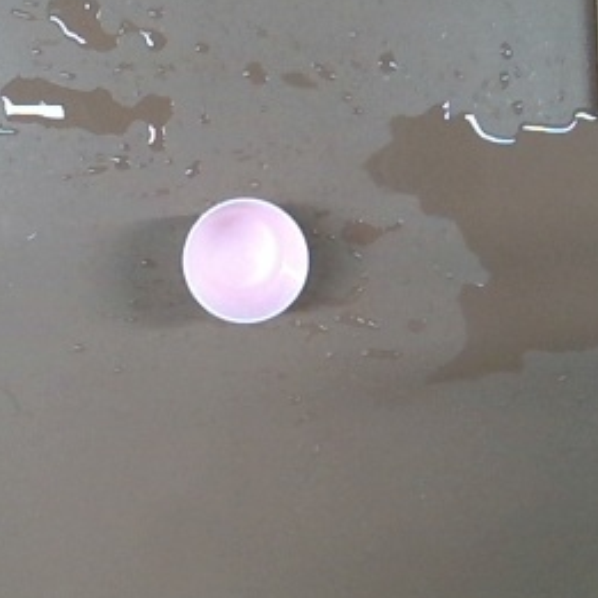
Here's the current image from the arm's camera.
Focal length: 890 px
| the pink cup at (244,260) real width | 0.08m. |
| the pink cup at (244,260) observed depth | 0.57m. |
